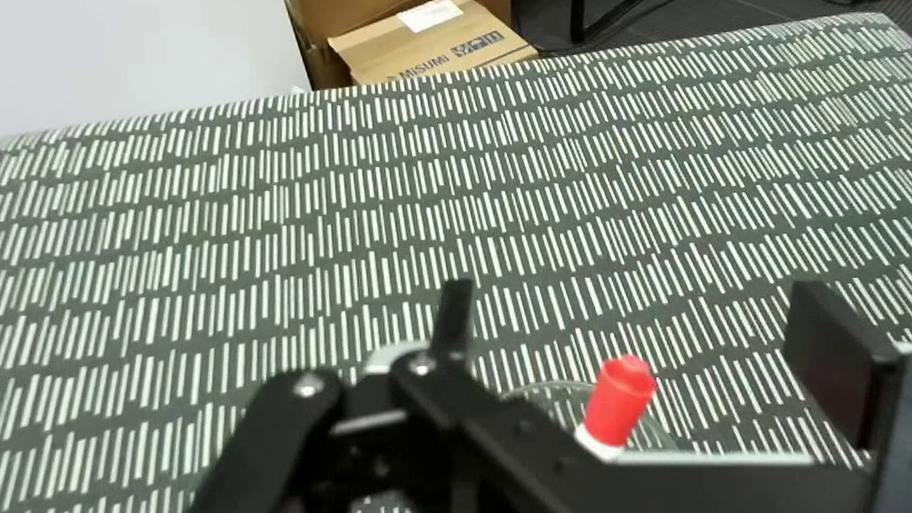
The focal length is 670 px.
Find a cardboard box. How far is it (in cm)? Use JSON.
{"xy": [445, 37], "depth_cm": 114.6}
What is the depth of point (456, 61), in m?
1.105
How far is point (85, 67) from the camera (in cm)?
82.3
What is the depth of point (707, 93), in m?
0.462
